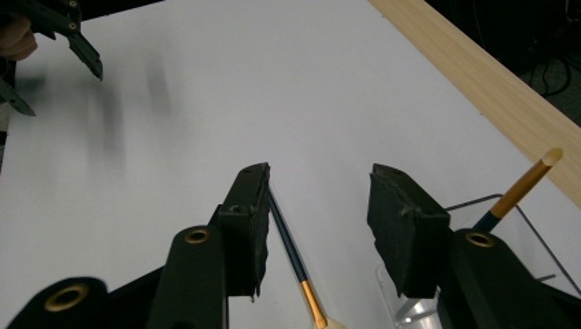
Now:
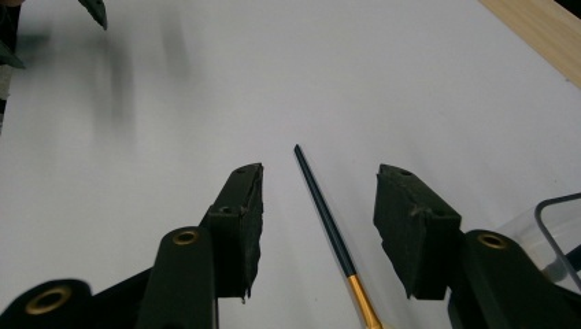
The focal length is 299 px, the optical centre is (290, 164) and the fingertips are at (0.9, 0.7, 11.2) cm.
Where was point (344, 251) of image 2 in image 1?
[297, 261]
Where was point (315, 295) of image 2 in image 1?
[275, 298]
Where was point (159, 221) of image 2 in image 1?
[146, 235]
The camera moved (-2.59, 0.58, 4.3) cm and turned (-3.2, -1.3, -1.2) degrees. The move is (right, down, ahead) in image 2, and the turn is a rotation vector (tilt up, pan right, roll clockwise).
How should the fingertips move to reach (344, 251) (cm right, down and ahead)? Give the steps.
Match in image 1: (297, 261)
Lens distortion: small
With the camera's turn undone = (297, 261) rotated by (3.2, 1.3, 1.2) degrees = (302, 243)
Parallax in x = 302 − 344 = -42 px
Pixels from centre = 302 − 290 = 12 px
Depth = (focal length × move right − pixels from centre × move ahead) / parallax = (299 × (-2.59) − 12 × 4.3) / (-42) = (-774.41 − 51.6) / (-42) = -826.01 / (-42) = 19.7 cm
Right of the camera = (x − centre x) × depth / focal length = (344 − 290) × 19.7 / 299 = 3.6 cm
Down from the camera = (y − centre y) × depth / focal length = (251 − 164) × 19.7 / 299 = 5.7 cm
From the fingertips = (right, down, depth) − fingertips = (3.6, 5.7, 19.7) − (0.9, 0.7, 11.2) = (2.7, 5.0, 8.5) cm
Between the fingers? no
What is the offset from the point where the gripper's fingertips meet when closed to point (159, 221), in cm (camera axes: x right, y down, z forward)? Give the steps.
Match in image 1: (146, 235)
Lens distortion: small
With the camera's turn undone = (146, 235) rotated by (3.2, 1.3, 1.2) degrees = (155, 214)
Parallax in y = 214 − 221 = -7 px, too small to triangulate
Estimated depth ≈ 22.9 cm
Right of the camera = (x − centre x) × depth / focal length = (159 − 290) × 22.9 / 299 = -10.0 cm
Down from the camera = (y − centre y) × depth / focal length = (221 − 164) × 22.9 / 299 = 4.4 cm
From the fingertips = (right, down, depth) − fingertips = (-10.0, 4.4, 22.9) − (0.9, 0.7, 11.2) = (-10.9, 3.7, 11.7) cm
Between the fingers? no
